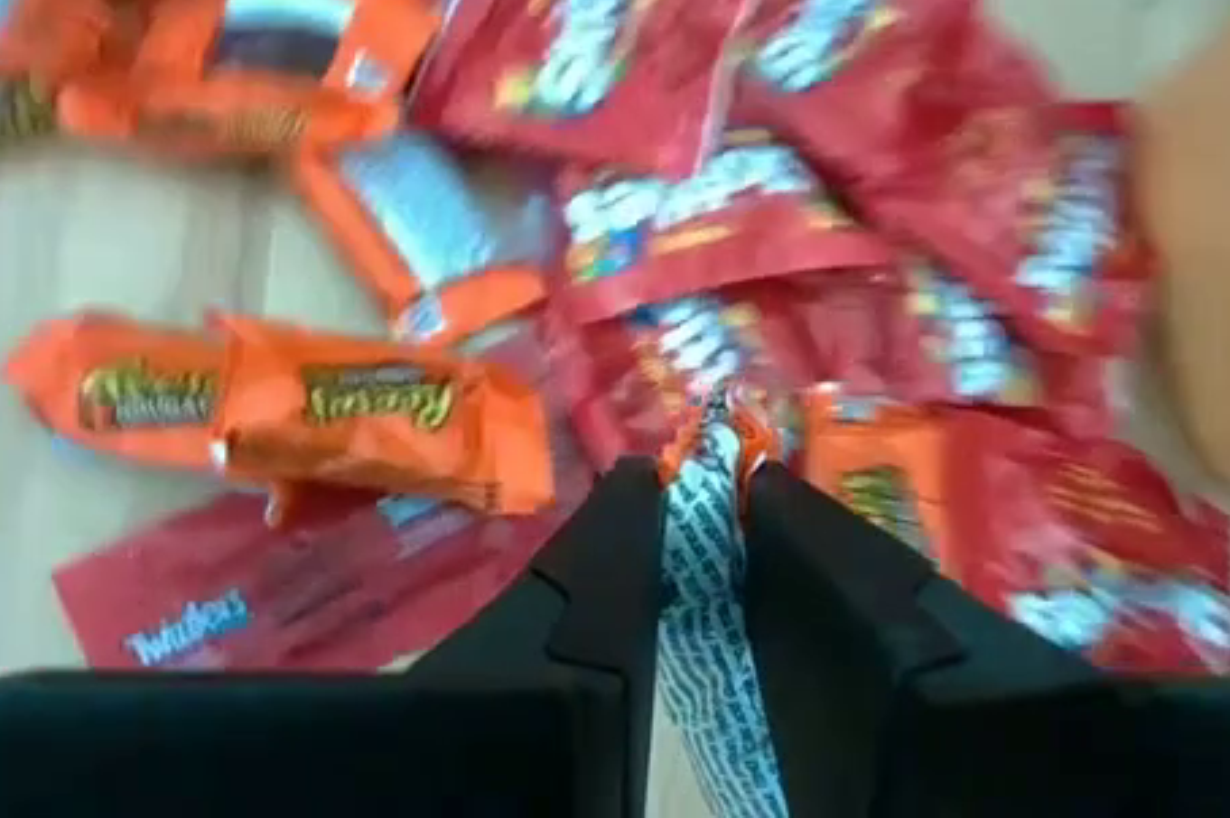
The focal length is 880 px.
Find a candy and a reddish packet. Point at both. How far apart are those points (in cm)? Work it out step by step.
Candy: pixel (388, 196), depth ≈ 19.8 cm
Reddish packet: pixel (1082, 548), depth ≈ 19.6 cm
Gap in the image plane ≈ 17.4 cm
Depth gap = 19.8 - 19.6 = 0.2 cm
Straight-line distance = √(gap in the image plane² + depth gap²) = √(17.4² + 0.2²) = 17.4 cm
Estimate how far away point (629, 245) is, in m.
0.194
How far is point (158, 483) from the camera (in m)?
0.192
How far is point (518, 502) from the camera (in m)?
0.192
